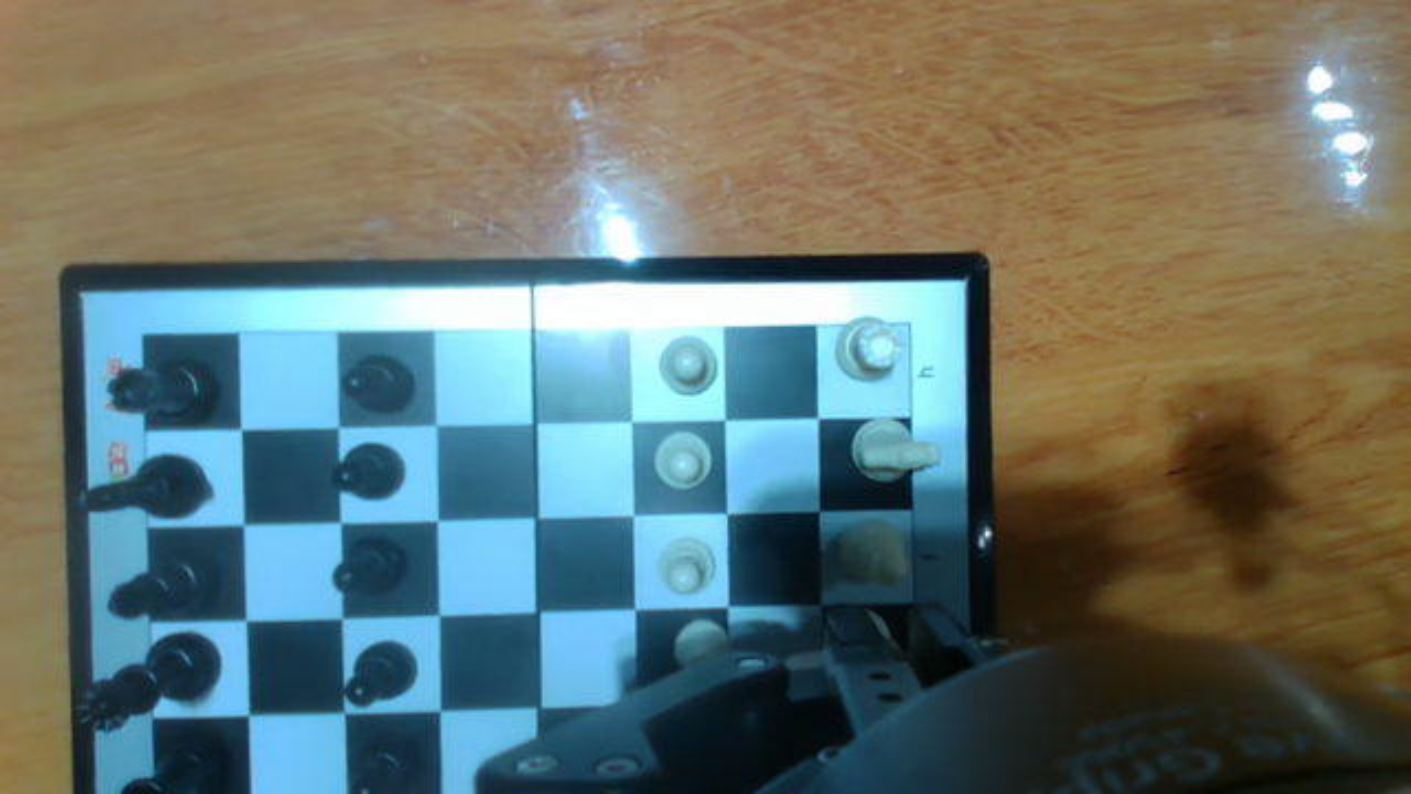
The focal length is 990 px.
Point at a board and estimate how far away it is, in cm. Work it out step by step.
Location: (532, 517)
Edges: (70, 532), (989, 517)
Size in pixels = √((989 − 70)² + (532 − 517)²) = 919 px
True size ≈ 21.9 cm
Distance from the camera = focal length × true size ÷ size in pixels = 990 × 21.9 ÷ 919 = 23.6 cm
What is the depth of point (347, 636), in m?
0.237
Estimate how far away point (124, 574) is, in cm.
23.5
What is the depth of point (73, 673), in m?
0.236
